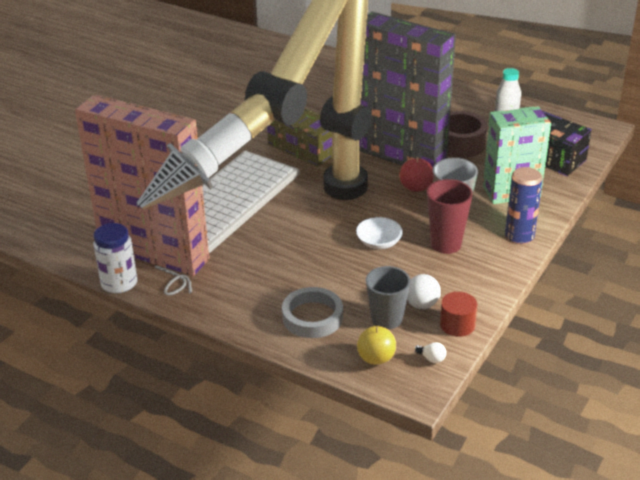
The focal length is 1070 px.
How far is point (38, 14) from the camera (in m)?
2.65
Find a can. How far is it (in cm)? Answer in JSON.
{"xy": [523, 205], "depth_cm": 183.4}
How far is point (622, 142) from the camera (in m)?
2.15
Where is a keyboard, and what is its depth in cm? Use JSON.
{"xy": [241, 193], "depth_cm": 200.2}
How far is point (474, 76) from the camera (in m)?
3.70
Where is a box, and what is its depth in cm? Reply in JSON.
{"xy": [407, 89], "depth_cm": 198.3}
